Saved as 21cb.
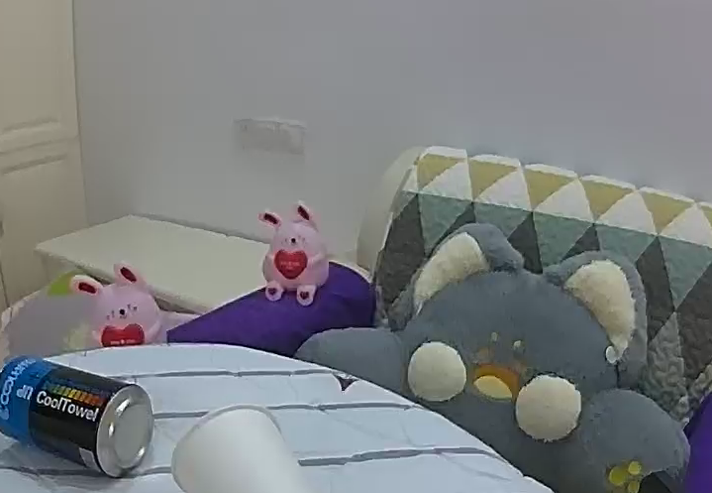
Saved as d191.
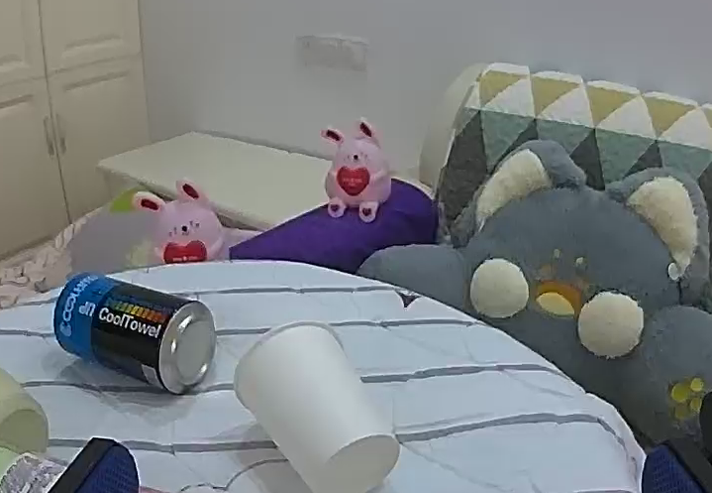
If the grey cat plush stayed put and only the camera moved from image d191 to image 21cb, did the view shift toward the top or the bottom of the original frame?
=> The top
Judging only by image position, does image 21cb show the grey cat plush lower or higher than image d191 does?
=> Lower
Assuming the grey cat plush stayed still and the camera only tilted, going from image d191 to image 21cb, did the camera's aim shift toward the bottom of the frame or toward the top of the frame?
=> Toward the top of the frame
